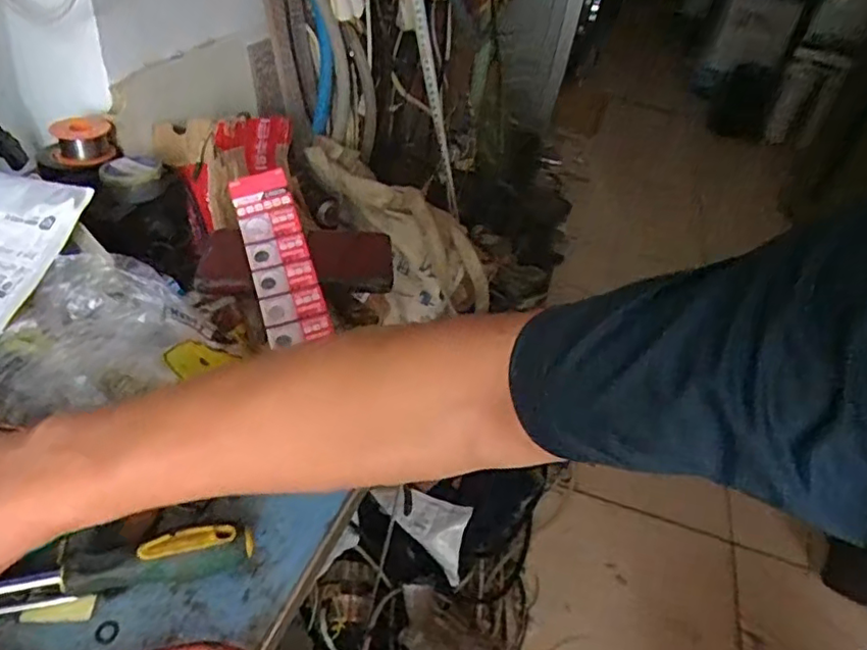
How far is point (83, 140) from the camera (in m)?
0.602
